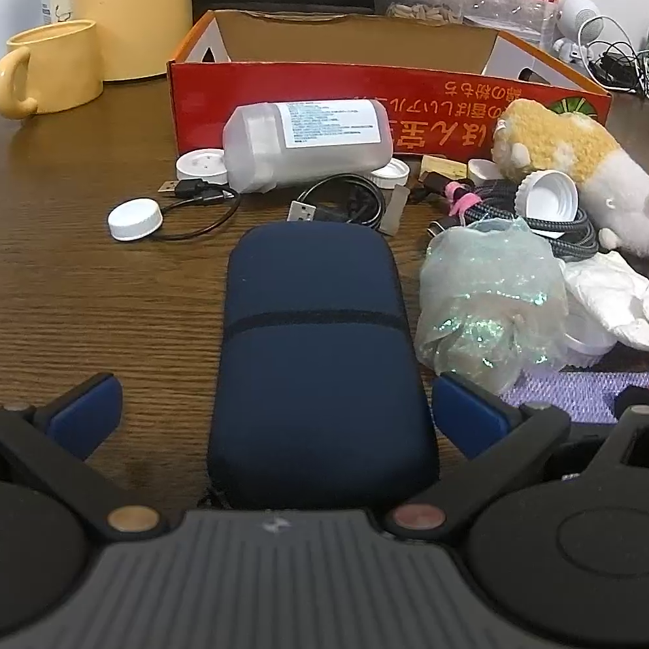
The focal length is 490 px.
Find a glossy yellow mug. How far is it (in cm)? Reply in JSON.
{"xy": [53, 68], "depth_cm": 40.3}
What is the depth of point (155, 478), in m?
0.149
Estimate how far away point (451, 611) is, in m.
0.041
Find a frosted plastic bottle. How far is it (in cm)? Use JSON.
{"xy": [308, 144], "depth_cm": 24.5}
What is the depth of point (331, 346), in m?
0.165
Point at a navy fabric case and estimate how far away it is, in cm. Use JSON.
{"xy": [314, 343], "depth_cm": 16.6}
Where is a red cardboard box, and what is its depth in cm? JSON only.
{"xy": [423, 103], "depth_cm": 30.4}
